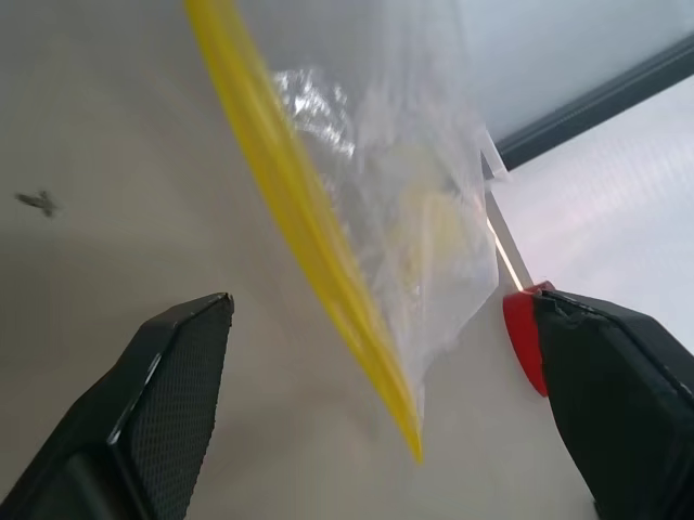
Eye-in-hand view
### The surface at (642, 390) is how far from the camera?
[A] 0.062 m [B] 0.031 m
A

### I'd like to know which is nearer the camera: the surface at (631, 312) or the surface at (657, 285).
[A] the surface at (631, 312) [B] the surface at (657, 285)
A

### Check: the surface at (560, 131) nearer than 0.6 m to camera?
[A] Yes [B] No
B

